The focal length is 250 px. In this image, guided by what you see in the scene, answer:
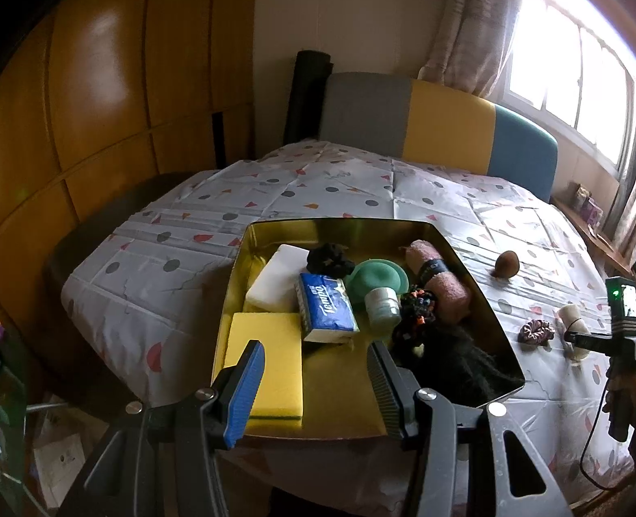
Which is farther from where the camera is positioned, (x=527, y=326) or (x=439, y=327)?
(x=527, y=326)

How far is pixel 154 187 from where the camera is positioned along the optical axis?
0.634 metres

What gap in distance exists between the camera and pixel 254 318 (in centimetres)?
23.0

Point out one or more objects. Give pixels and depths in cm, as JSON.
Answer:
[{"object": "yellow sponge", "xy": [281, 361], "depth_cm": 19.4}, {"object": "gold tray", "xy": [321, 231], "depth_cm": 35.8}, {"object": "white sponge", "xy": [276, 280], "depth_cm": 29.0}, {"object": "pink rolled towel", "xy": [439, 280], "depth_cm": 27.4}, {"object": "blue tissue pack", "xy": [327, 308], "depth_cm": 23.8}]

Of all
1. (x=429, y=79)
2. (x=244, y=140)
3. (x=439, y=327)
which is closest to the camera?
(x=439, y=327)

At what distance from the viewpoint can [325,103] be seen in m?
0.966

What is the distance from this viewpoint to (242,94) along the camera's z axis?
1.141 meters

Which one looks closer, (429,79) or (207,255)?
(207,255)

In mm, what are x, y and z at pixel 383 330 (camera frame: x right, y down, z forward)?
(69, 74, 249)

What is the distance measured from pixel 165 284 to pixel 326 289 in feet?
0.759

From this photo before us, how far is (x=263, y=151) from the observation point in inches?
57.27

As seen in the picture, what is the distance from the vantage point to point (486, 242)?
0.440 m

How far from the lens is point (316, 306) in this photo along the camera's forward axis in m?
0.235

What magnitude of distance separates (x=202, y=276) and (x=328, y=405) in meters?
0.238

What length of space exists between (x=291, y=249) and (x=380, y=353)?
24.2 cm

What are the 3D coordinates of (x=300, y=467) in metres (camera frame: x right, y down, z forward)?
(-0.014, 0.173, 0.154)

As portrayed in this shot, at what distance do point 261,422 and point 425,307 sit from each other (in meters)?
0.204

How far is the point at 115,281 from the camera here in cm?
30.5
